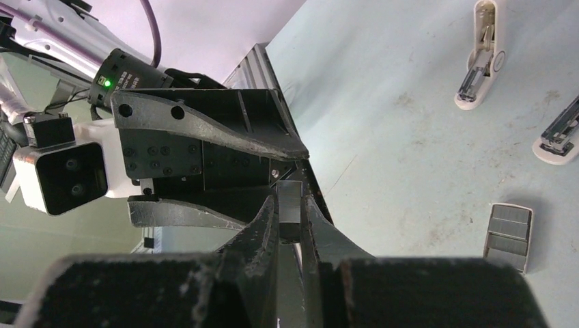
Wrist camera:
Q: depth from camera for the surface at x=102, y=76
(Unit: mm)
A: Maybe 237 mm.
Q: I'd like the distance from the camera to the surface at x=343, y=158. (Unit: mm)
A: Approximately 423 mm.
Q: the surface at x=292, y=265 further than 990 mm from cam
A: no
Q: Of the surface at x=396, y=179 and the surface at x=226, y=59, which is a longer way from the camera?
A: It would be the surface at x=226, y=59.
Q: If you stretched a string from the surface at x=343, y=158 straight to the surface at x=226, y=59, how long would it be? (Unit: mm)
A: Around 482 mm, point to point.
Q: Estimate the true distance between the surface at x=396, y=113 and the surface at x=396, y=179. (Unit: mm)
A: They're about 91 mm apart.
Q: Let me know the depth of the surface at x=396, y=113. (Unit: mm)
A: Depth: 384 mm.
